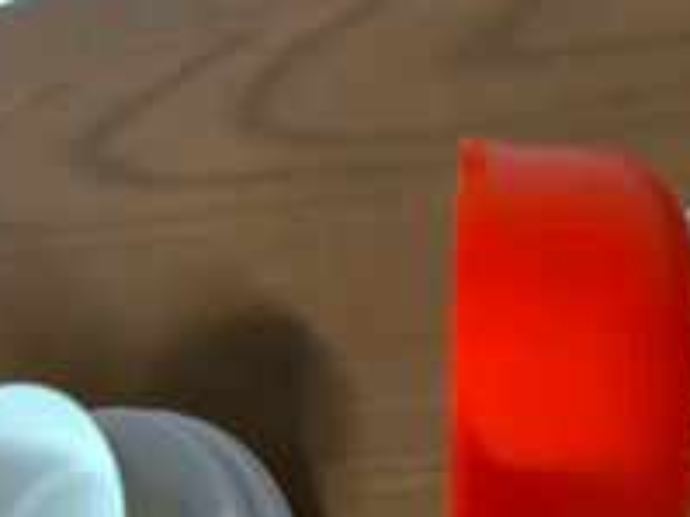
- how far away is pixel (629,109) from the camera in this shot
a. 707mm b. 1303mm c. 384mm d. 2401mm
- c
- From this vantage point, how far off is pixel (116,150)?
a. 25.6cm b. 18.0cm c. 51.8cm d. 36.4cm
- c
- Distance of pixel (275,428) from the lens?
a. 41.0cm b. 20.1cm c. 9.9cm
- a
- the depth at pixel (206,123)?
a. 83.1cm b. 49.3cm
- b
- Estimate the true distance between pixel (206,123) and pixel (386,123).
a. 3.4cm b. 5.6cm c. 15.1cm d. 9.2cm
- d
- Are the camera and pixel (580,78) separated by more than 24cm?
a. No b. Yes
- b
